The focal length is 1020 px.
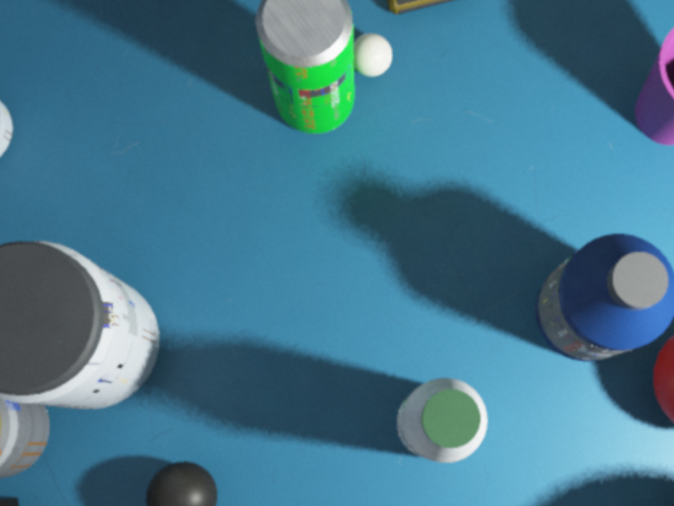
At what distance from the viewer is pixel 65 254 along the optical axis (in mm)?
537

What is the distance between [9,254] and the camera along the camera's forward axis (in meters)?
0.536

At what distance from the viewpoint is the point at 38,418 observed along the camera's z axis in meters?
0.639

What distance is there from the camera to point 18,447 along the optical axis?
0.606 metres

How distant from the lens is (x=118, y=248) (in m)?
0.684

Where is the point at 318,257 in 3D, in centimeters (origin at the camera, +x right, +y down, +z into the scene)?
(-1.2, 0.3, 68.0)

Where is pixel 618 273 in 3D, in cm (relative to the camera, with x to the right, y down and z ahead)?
(15.0, 1.1, 53.4)

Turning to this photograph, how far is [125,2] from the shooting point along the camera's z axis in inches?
28.13

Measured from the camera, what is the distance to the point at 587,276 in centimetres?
56.2

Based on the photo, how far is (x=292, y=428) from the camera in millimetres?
661
